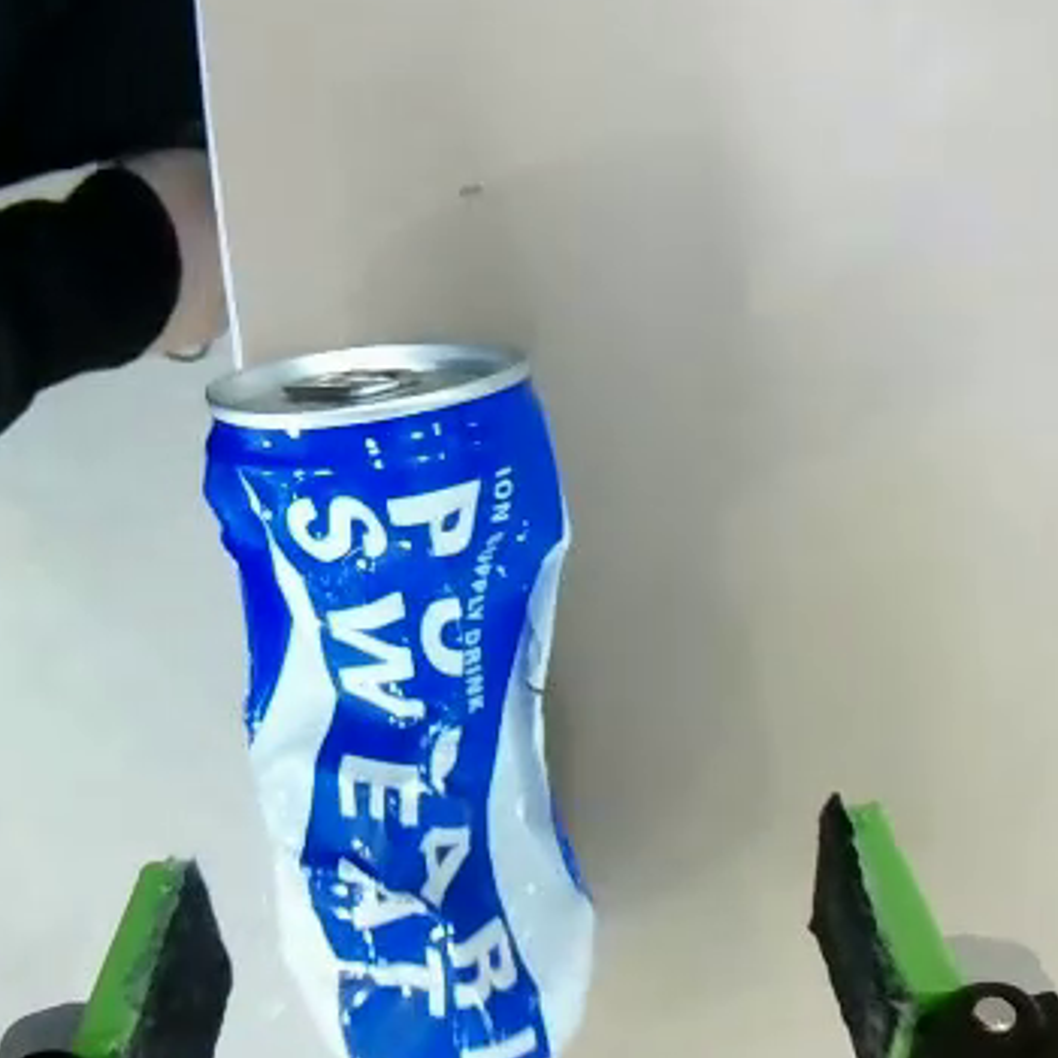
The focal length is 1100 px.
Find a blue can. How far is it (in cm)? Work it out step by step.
Location: (403, 708)
Edge pixels: (247, 748), (542, 698)
Size in pixels = sqrt((542 - 247)^2 + (748 - 698)^2) = 299 px
Real size ≈ 4.8 cm
Depth = focal length * real size / size in pixels = 1100 * 4.8 / 299 = 17.7 cm
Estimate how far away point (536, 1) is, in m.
0.167
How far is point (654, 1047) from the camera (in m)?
0.229
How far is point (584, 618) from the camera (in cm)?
20.0
